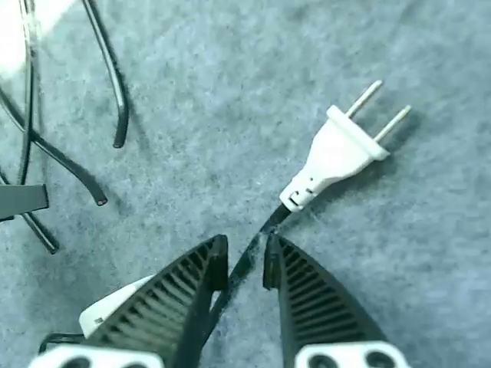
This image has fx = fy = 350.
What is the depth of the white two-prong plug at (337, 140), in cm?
11.7
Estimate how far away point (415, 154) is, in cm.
11.4
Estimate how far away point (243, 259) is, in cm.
14.9
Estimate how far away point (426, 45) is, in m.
0.11
